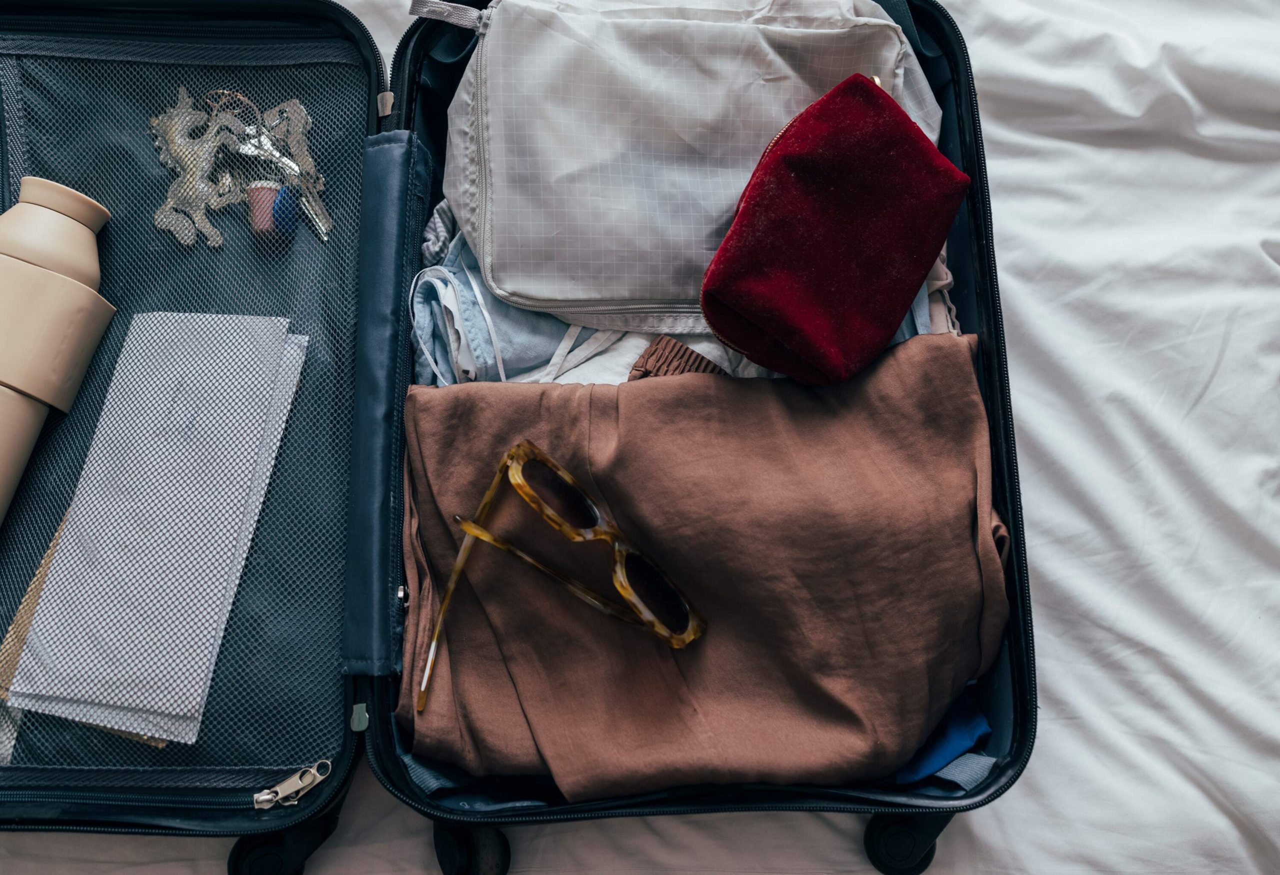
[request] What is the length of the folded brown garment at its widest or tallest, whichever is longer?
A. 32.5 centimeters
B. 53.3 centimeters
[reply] A. 32.5 centimeters
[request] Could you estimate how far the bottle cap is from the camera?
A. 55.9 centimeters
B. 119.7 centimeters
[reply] A. 55.9 centimeters
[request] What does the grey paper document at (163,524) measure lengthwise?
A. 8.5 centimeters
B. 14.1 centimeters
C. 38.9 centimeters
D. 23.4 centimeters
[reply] D. 23.4 centimeters
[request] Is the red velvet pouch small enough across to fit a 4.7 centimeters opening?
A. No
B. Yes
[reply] A. No
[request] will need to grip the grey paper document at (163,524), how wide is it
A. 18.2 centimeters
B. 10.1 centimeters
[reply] B. 10.1 centimeters
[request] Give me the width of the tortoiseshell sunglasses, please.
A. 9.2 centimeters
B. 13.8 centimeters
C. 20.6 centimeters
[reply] B. 13.8 centimeters
